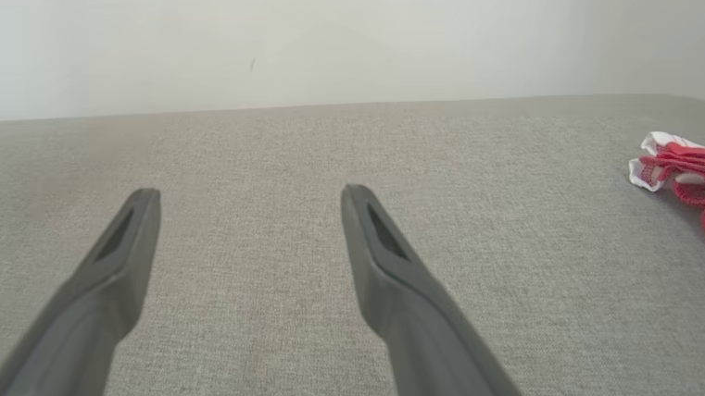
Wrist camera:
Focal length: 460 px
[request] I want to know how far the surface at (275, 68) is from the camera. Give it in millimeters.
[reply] About 593 mm.
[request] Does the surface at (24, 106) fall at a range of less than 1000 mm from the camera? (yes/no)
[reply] yes
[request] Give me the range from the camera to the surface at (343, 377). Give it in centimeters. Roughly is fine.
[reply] 20 cm, roughly.
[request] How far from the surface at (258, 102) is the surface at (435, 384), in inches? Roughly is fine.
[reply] Close to 23 in.
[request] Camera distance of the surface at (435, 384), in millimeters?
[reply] Looks like 69 mm.
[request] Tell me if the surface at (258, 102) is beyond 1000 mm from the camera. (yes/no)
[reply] no
